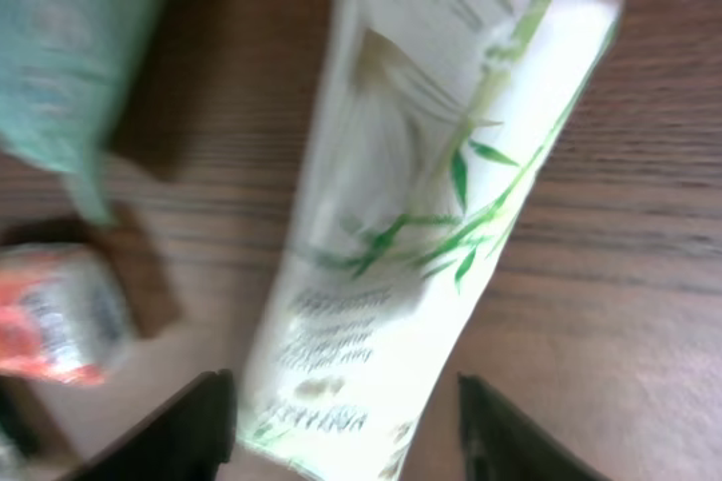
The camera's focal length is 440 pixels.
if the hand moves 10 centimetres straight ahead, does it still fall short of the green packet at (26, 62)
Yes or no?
no
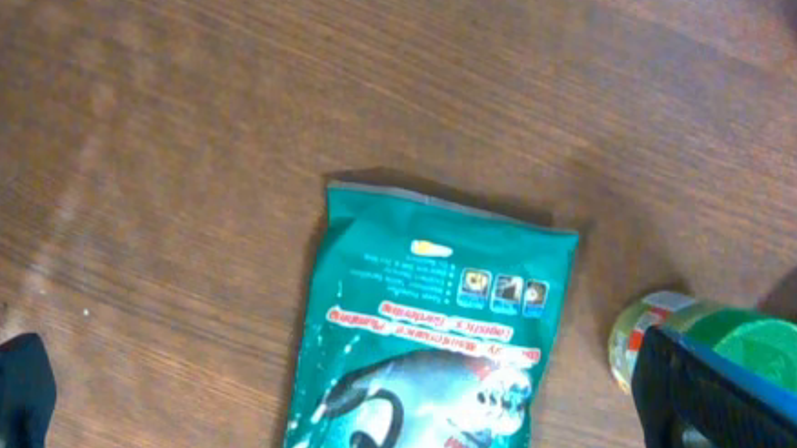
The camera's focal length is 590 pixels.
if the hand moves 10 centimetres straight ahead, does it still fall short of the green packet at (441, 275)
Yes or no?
yes
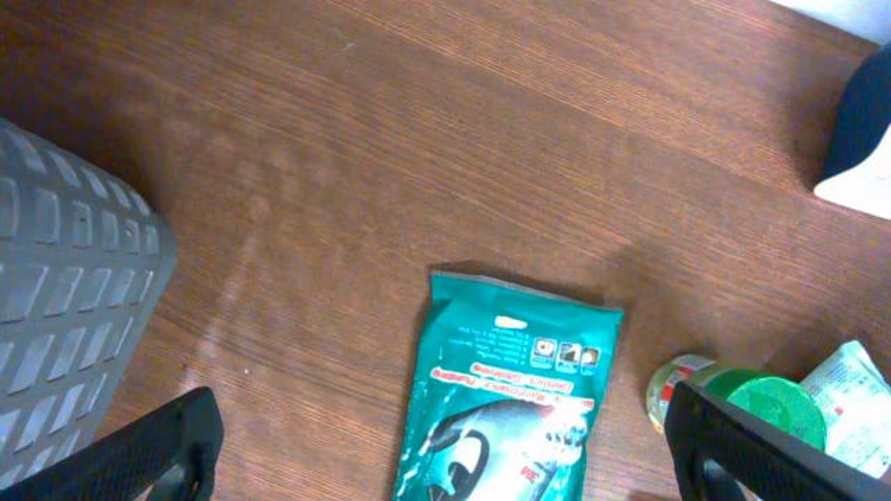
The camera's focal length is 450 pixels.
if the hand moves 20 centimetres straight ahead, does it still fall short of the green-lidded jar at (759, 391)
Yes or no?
no
